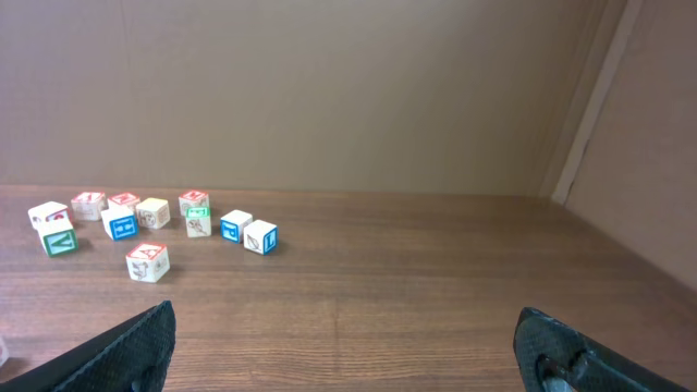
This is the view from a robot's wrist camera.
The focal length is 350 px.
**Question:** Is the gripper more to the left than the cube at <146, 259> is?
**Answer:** nope

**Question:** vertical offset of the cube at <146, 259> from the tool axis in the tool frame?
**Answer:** Down by 5.7 inches.

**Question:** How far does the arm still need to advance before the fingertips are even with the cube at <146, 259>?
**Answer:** Approximately 9.3 inches.

